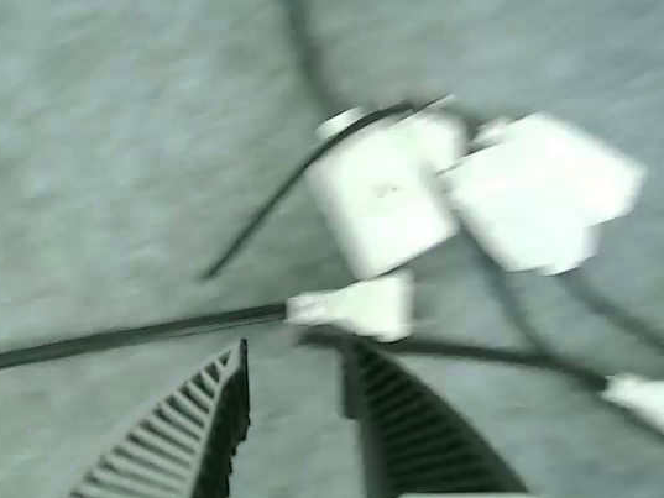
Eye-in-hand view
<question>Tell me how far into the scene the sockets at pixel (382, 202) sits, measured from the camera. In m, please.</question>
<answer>0.188m</answer>
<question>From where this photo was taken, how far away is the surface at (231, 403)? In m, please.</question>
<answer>0.108m</answer>
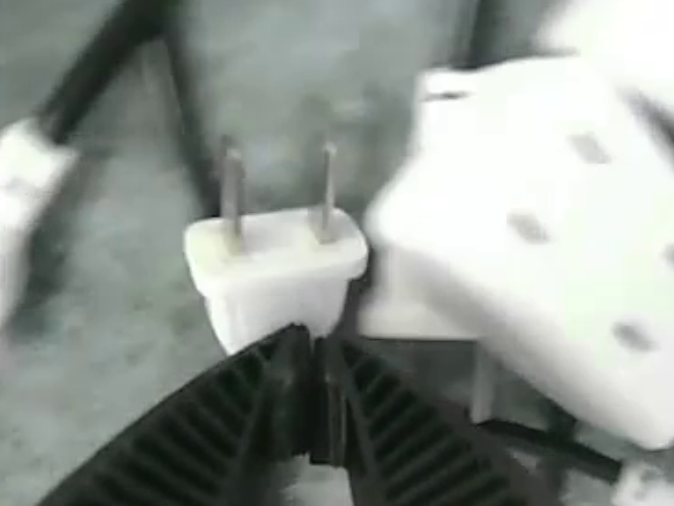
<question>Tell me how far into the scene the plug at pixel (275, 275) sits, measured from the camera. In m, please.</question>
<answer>0.117m</answer>
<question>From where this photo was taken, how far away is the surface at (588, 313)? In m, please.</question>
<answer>0.099m</answer>
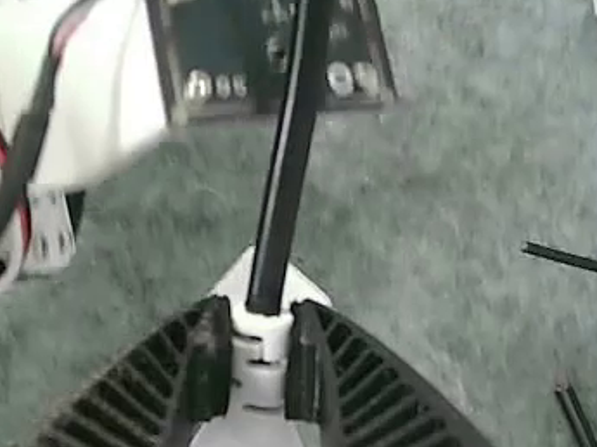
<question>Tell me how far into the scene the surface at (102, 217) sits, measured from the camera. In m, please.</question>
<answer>0.245m</answer>
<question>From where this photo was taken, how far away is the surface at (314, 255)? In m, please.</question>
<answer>0.246m</answer>
